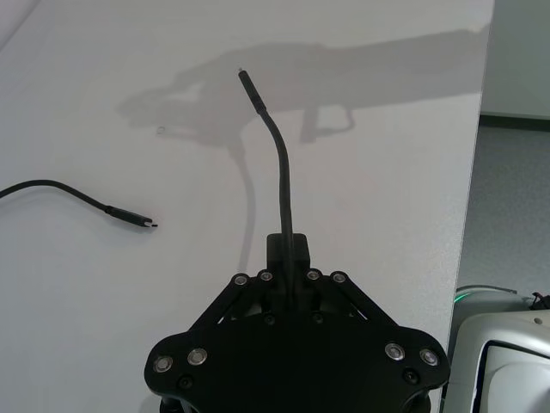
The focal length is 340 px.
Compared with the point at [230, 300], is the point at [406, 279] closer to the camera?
No.
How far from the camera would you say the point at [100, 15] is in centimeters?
Around 42.7 centimeters.
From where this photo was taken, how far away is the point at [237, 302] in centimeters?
Around 13.8 centimeters.
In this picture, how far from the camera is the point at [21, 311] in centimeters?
Around 21.6 centimeters.
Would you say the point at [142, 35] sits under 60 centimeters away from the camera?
Yes.
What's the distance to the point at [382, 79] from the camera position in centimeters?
Around 28.0 centimeters.
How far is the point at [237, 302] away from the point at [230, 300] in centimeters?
Around 0.3 centimeters.
